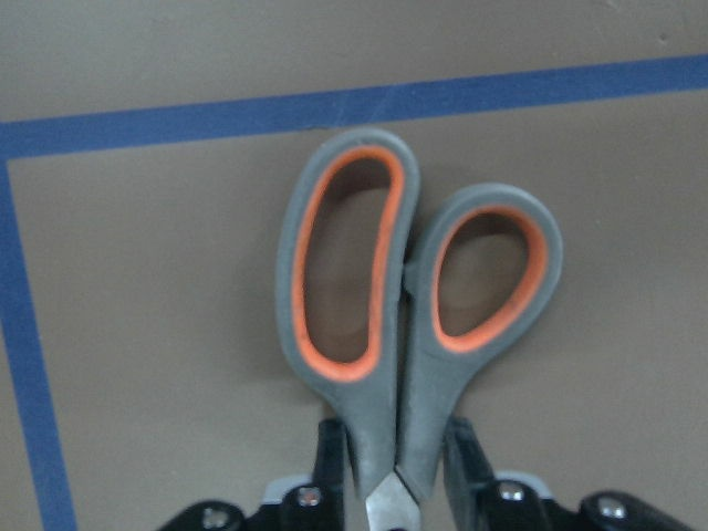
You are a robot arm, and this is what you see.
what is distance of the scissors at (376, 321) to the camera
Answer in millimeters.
Roughly 142 mm.
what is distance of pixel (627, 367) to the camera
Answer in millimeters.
Roughly 160 mm.
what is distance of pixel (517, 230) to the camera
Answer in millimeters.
Roughly 150 mm.
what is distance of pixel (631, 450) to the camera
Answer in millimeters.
Roughly 163 mm.
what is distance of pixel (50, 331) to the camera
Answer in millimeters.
Roughly 147 mm.
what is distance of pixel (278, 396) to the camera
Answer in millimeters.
Roughly 154 mm.
